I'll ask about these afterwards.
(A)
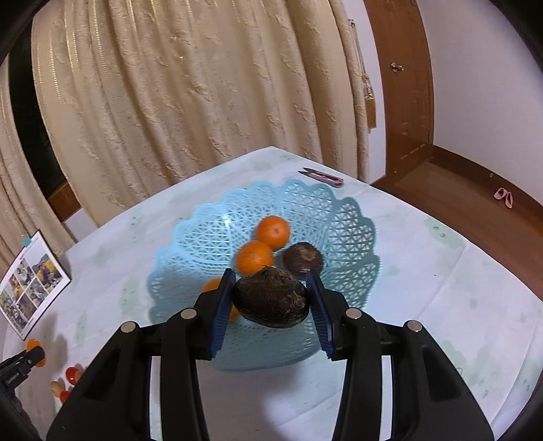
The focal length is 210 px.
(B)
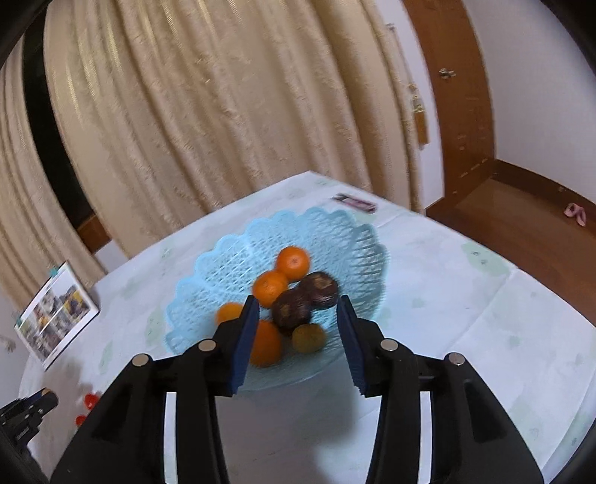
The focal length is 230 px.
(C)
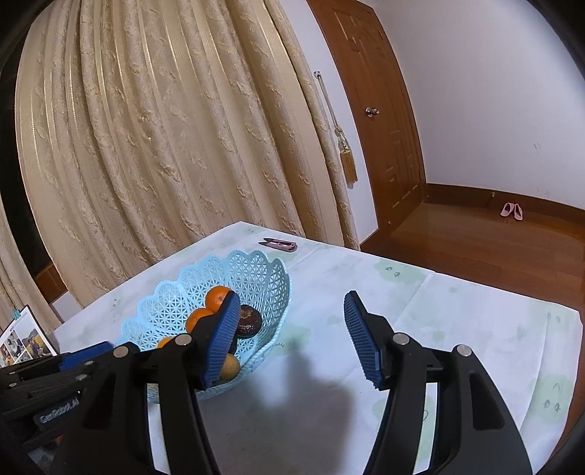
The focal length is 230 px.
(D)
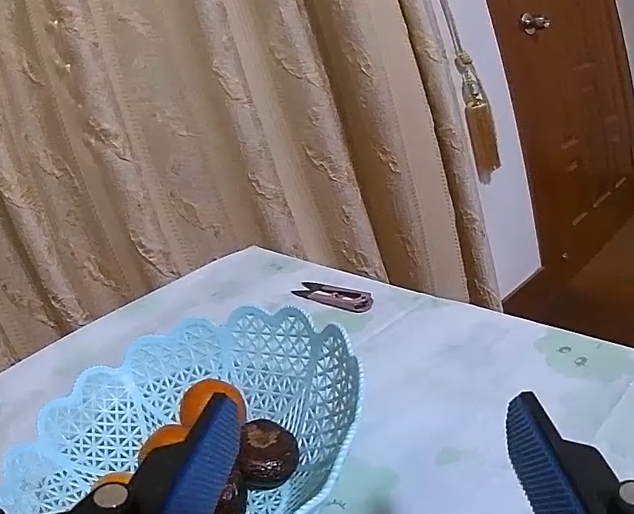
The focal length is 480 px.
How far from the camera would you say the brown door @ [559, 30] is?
Approx. 139.2 cm
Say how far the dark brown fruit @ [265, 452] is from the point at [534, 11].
Approx. 160.3 cm
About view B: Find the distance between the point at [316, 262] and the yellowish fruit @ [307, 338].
Approx. 10.7 cm
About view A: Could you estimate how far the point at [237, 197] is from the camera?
Approx. 26.2 cm
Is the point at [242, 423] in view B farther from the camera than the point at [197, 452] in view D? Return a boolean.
True
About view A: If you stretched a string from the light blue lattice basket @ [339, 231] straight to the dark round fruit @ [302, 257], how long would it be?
Approx. 4.8 cm
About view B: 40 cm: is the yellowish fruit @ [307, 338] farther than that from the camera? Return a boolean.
False
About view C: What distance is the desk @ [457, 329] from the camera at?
Approx. 14.1 cm
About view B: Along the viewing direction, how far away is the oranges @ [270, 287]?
Approx. 21.3 cm
